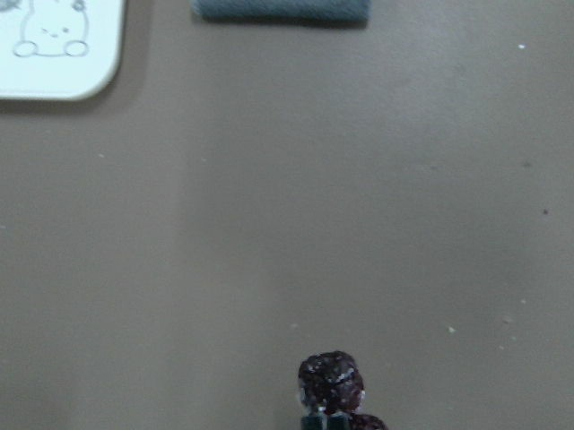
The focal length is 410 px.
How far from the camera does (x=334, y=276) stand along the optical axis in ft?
0.871

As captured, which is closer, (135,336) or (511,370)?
(511,370)

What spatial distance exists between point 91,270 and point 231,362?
0.386ft

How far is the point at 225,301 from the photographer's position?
0.274 meters

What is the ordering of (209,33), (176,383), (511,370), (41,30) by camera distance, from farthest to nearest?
(41,30), (209,33), (176,383), (511,370)

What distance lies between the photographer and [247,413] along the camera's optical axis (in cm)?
26.4

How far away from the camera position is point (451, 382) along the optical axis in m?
0.248

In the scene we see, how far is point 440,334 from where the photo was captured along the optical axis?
252mm

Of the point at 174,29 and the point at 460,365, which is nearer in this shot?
the point at 460,365

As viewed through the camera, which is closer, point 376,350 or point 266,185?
point 376,350

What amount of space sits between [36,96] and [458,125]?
11.75 inches

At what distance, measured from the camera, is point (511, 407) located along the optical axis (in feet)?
0.793

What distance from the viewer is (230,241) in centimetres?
27.8

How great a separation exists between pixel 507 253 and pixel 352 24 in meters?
0.180

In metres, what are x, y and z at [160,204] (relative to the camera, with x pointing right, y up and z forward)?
(-0.088, 0.006, 0.288)

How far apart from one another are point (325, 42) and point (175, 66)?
0.108m

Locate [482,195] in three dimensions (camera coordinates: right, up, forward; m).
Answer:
(0.121, 0.011, 0.257)

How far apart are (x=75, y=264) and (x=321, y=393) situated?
0.217 meters

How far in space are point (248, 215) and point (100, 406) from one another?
163 millimetres

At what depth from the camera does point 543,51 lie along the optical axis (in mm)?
261

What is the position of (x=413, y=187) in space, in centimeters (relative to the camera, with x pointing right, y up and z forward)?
(7.9, 1.7, 26.4)

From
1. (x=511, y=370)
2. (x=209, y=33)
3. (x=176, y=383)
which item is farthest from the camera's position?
(x=209, y=33)

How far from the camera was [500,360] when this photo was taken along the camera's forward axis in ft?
0.805
